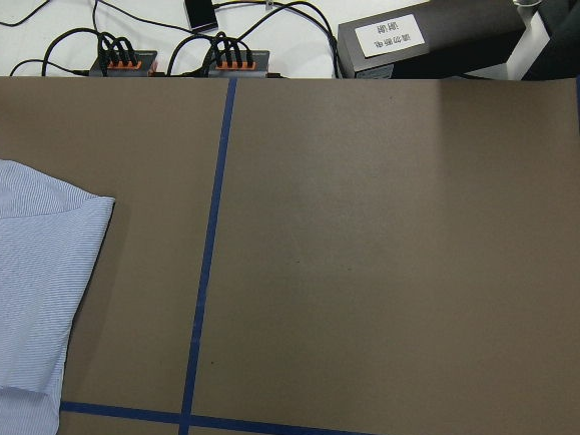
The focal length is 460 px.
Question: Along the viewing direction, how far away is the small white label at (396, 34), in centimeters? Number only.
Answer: 61.1

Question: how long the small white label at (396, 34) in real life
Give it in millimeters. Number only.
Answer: 79

